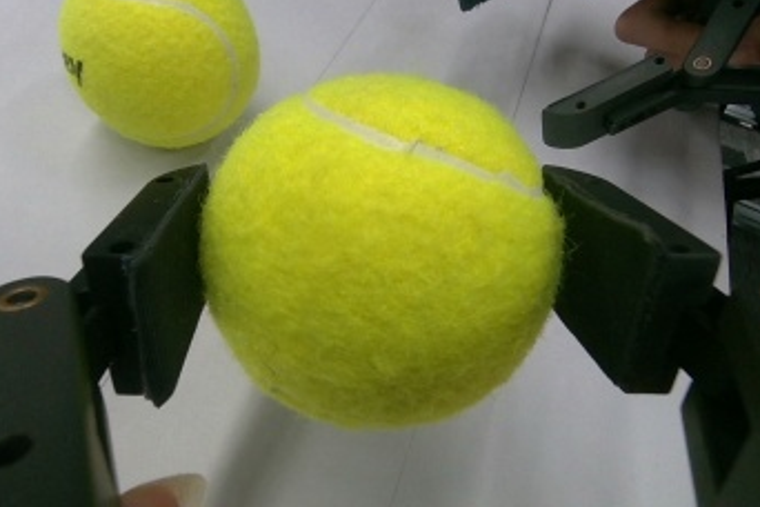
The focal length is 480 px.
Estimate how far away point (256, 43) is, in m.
0.17
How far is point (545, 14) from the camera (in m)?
0.30
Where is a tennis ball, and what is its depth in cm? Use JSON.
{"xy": [383, 221], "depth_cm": 7.5}
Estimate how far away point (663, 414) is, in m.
0.17
